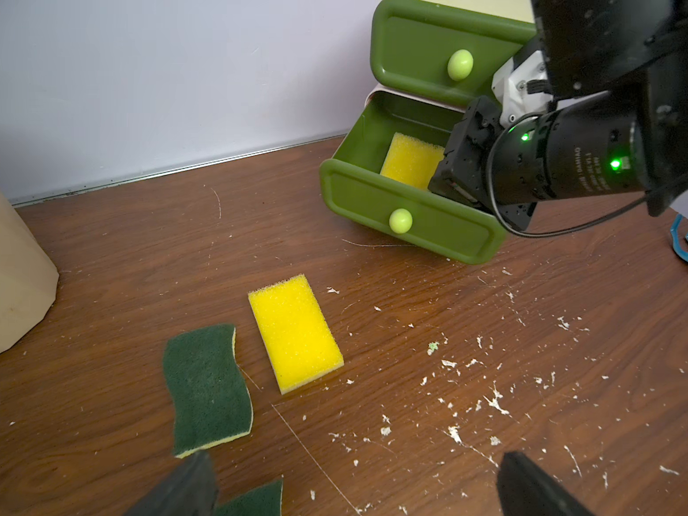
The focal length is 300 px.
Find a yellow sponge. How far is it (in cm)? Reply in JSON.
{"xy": [302, 348], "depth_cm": 31.3}
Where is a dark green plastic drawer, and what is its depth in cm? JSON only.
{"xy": [455, 230], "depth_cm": 30.6}
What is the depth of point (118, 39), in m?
0.378
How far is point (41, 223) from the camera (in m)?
0.412
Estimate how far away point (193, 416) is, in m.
0.271
